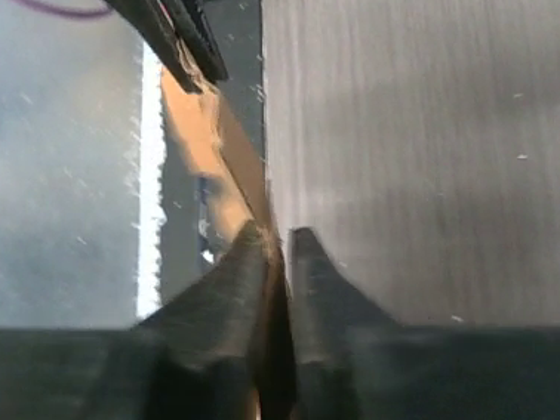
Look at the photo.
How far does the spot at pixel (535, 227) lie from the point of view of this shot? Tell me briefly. 30.0 centimetres, roughly.
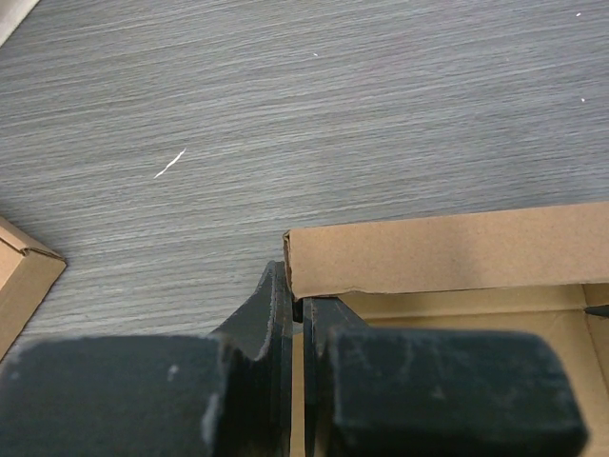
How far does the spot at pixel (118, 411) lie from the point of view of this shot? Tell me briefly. 3.0 centimetres, roughly.
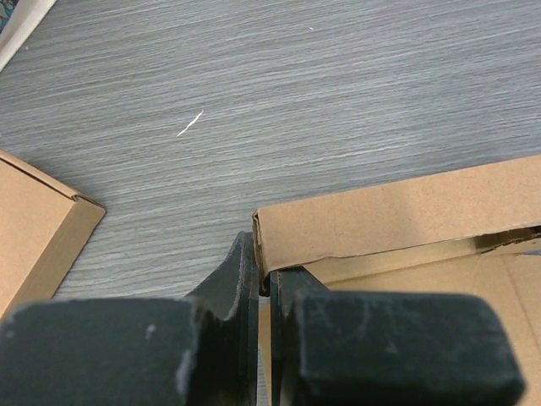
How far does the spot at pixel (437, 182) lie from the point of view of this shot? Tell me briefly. 10.6 centimetres, roughly.
